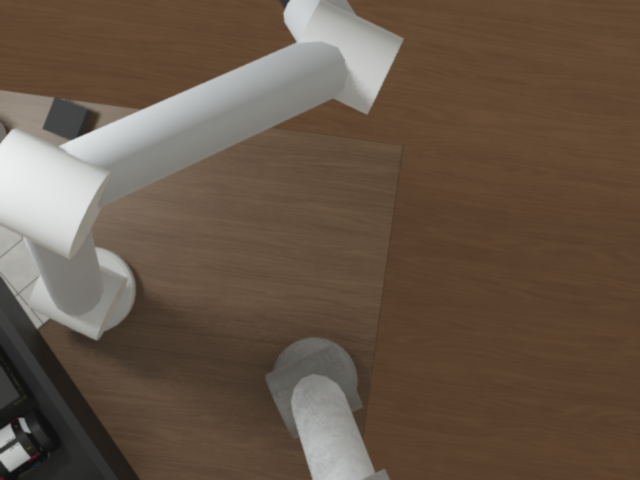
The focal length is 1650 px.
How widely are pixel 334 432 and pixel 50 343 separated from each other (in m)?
0.491

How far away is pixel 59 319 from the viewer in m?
1.860

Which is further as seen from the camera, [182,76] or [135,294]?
[182,76]

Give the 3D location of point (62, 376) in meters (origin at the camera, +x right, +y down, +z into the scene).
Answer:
(-0.307, 0.163, 1.964)

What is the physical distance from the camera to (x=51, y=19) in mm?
2954

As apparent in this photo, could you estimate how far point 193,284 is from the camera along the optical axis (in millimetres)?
2007

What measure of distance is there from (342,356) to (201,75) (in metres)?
1.100

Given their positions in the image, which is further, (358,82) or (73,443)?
(73,443)

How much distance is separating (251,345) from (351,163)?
0.253 metres

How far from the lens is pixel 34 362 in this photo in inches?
74.21

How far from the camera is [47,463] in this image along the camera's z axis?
2.002 metres

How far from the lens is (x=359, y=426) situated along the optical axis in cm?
200.7

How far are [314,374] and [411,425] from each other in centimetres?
116.4

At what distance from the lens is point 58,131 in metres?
1.965

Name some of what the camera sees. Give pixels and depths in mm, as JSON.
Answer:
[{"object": "block", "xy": [66, 119], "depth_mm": 1965}]

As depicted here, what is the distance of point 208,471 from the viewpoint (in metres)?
2.007

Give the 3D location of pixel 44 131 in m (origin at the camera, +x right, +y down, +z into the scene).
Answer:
(-0.336, -0.132, 2.006)
